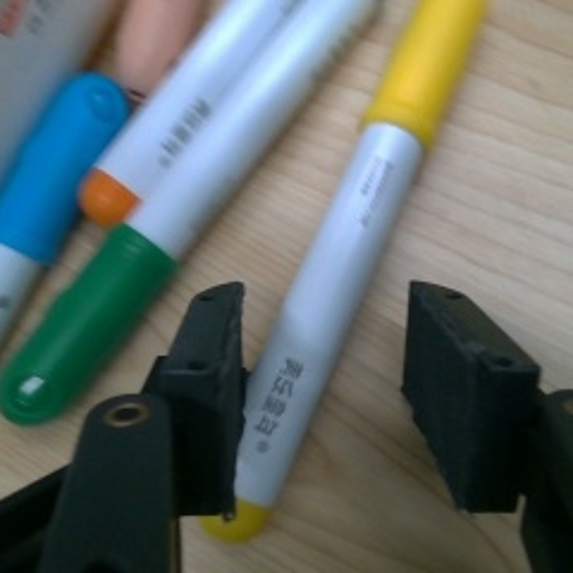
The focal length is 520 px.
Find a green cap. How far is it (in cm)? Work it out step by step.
Location: (96, 309)
Endpoints: (14, 420), (149, 241)
Size in pixels = sqrt((149 - 14)**2 + (420 - 241)**2) = 224 px
Actual size ~ 4.6 cm
Depth = focal length * actual size / size in pixels = 520 * 4.6 / 224 = 10.7 cm
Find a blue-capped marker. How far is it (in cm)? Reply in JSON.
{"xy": [29, 218], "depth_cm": 11.6}
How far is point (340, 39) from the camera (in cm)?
12.3
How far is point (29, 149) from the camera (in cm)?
11.8
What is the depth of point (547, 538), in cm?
6.4
